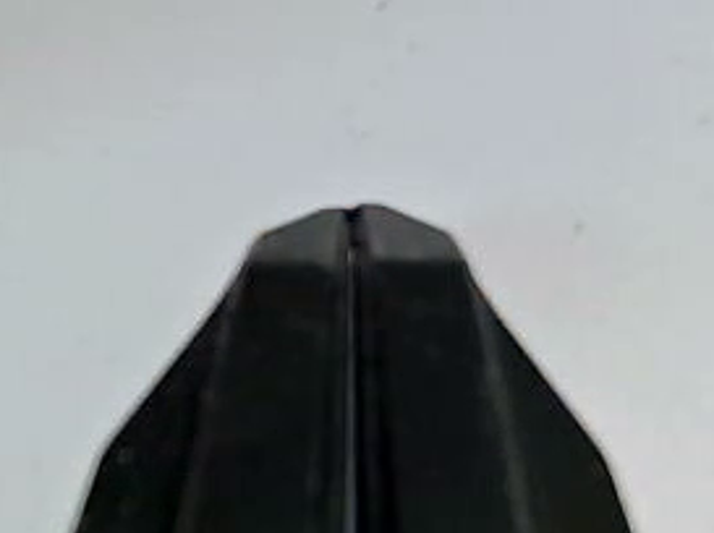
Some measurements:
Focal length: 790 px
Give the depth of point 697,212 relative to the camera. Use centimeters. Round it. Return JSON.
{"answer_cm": 10}
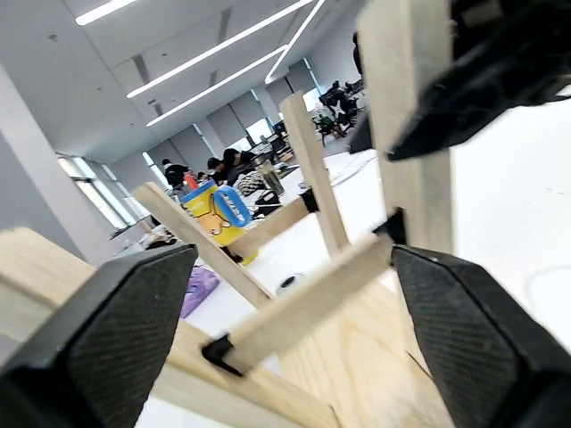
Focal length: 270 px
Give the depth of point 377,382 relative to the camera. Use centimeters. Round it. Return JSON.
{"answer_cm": 22}
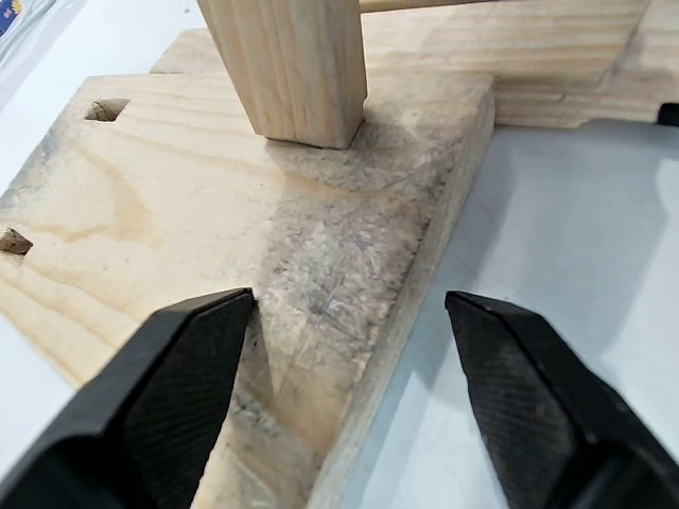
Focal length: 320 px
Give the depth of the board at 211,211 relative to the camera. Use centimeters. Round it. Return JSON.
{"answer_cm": 12}
